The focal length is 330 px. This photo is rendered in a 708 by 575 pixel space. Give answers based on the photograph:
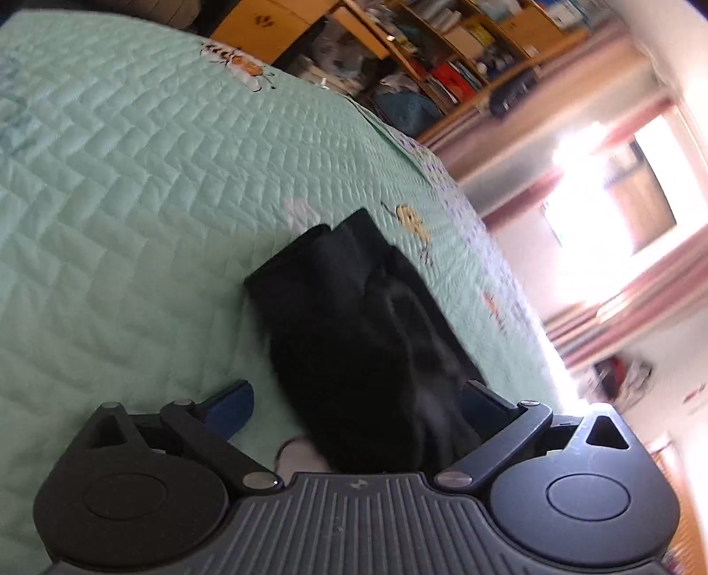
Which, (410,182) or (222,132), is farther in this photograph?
(410,182)

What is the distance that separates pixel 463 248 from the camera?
732mm

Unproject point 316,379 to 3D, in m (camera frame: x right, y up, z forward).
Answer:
(-0.021, -0.036, 0.161)

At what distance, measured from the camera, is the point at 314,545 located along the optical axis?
1.86 inches

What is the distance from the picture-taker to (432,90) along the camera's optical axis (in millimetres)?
1710

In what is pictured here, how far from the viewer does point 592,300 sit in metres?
2.02

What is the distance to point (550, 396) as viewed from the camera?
2.609 ft

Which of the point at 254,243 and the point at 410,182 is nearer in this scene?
the point at 254,243

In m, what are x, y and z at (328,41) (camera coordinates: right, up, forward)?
(-0.171, 1.527, 1.451)

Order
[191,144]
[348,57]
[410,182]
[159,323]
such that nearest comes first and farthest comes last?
[159,323]
[191,144]
[410,182]
[348,57]

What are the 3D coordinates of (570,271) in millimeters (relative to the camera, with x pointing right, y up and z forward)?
(1583, 265, 2109)

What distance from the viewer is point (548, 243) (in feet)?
6.96

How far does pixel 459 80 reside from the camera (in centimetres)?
160.3

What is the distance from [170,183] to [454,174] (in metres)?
2.16

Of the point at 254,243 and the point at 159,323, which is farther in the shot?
the point at 254,243

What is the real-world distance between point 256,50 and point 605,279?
264.8 cm

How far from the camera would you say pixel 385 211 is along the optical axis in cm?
40.5

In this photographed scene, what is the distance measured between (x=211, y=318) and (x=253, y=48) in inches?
49.62

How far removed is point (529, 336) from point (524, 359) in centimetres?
29.5

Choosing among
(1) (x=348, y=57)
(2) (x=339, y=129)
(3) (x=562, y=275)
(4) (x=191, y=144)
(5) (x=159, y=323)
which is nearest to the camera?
(5) (x=159, y=323)

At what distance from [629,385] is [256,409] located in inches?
110.56

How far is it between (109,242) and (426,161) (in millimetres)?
1084

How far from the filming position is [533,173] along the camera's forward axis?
1.89 meters
